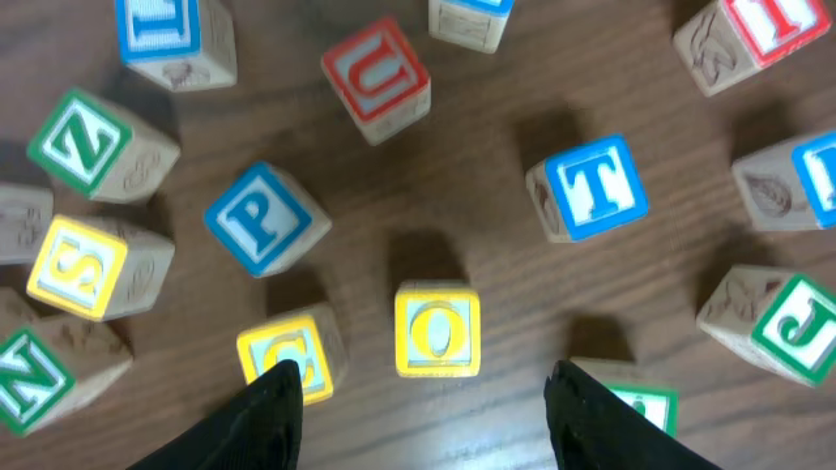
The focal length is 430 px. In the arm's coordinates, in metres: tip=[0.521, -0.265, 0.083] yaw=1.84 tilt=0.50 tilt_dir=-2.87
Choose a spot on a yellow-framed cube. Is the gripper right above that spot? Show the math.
Yellow-framed cube: at (436, 306)
Where the gripper would land: (418, 338)
Error right in the image ≈ 0.006 m
Error up in the image ≈ 0.011 m
Image right, in the arm's axes = (cos(yaw), sin(yaw)) = (cos(1.84), sin(1.84)) = (-0.266, 0.964)
Image up, in the arm's axes = (-sin(yaw), cos(yaw)) = (-0.964, -0.266)
Move = error right × image right + error up × image up = 0.006 × (-0.266, 0.964) + 0.011 × (-0.964, -0.266) = (-0.012, 0.003) m
New position = tip + move = (0.521, -0.265) + (-0.012, 0.003) = (0.509, -0.262) m
Length of the move = √((-0.012)² + 0.003²) = 0.012 m
Lined up (within 0.02 m)? 0.012 < 0.02, so yes
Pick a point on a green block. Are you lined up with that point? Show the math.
Green block: at (80, 142)
Where the gripper would land: (418, 338)
Error right in the image ≈ -0.123 m
Error up in the image ≈ 0.068 m
Image right, in the arm's axes = (cos(yaw), sin(yaw)) = (cos(1.84), sin(1.84)) = (-0.266, 0.964)
Image up, in the arm's axes = (-sin(yaw), cos(yaw)) = (-0.964, -0.266)
Move = error right × image right + error up × image up = -0.123 × (-0.266, 0.964) + 0.068 × (-0.964, -0.266) = (-0.033, -0.137) m
New position = tip + move = (0.521, -0.265) + (-0.033, -0.137) = (0.488, -0.402) m
Length of the move = √((-0.033)² + (-0.137)²) = 0.141 m
Lined up (within 0.02 m)? 0.141 ≥ 0.02, so no
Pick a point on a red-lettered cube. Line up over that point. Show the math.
Red-lettered cube: at (375, 72)
Where the gripper would land: (418, 338)
Error right in the image ≈ -0.017 m
Error up in the image ≈ 0.094 m
Image right, in the arm's axes = (cos(yaw), sin(yaw)) = (cos(1.84), sin(1.84)) = (-0.266, 0.964)
Image up, in the arm's axes = (-sin(yaw), cos(yaw)) = (-0.964, -0.266)
Move = error right × image right + error up × image up = -0.017 × (-0.266, 0.964) + 0.094 × (-0.964, -0.266) = (-0.086, -0.041) m
New position = tip + move = (0.521, -0.265) + (-0.086, -0.041) = (0.435, -0.306) m
Length of the move = √((-0.086)² + (-0.041)²) = 0.095 m
Lined up to begin with (within 0.02 m)? 0.095 ≥ 0.02, so no
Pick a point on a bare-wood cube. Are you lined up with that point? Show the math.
Bare-wood cube: at (24, 200)
Where the gripper would land: (418, 338)
Error right in the image ≈ -0.159 m
Error up in the image ≈ 0.049 m
Image right, in the arm's axes = (cos(yaw), sin(yaw)) = (cos(1.84), sin(1.84)) = (-0.266, 0.964)
Image up, in the arm's axes = (-sin(yaw), cos(yaw)) = (-0.964, -0.266)
Move = error right × image right + error up × image up = -0.159 × (-0.266, 0.964) + 0.049 × (-0.964, -0.266) = (-0.005, -0.166) m
New position = tip + move = (0.521, -0.265) + (-0.005, -0.166) = (0.516, -0.431) m
Length of the move = √((-0.005)² + (-0.166)²) = 0.166 m
Lined up (within 0.02 m)? 0.166 ≥ 0.02, so no
